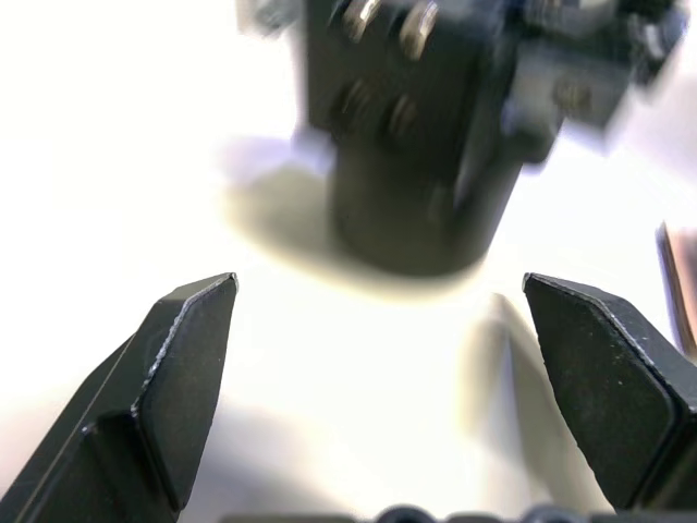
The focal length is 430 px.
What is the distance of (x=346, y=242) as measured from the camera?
0.126 meters

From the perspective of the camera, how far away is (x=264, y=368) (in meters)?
0.101

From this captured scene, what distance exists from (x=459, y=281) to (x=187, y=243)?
78mm

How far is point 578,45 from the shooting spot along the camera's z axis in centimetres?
6.1

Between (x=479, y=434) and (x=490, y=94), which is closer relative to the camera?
(x=490, y=94)

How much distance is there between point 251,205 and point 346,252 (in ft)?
0.119

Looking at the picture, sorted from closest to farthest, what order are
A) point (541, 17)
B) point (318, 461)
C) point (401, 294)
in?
1. point (541, 17)
2. point (318, 461)
3. point (401, 294)

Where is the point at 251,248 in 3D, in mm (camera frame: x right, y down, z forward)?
(-28, -2, 125)

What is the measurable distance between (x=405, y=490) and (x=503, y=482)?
20mm

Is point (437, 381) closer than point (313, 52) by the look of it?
No

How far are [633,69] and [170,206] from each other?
123 mm

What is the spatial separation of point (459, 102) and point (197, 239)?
0.291 feet

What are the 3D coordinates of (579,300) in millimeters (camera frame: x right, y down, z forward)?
(43, 8, 79)

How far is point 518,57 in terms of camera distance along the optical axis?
0.208ft

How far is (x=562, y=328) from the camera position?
0.084 m

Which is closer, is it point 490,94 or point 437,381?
point 490,94

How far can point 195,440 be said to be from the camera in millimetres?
75

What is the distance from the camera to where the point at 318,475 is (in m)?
0.086

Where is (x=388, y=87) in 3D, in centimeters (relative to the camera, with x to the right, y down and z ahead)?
(0.6, -2.6, 6.7)

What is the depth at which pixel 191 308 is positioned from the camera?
0.075 meters

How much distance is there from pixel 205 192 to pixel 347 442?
0.092 meters

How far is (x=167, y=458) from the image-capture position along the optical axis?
0.063m

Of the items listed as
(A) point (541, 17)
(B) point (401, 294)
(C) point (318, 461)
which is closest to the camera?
(A) point (541, 17)
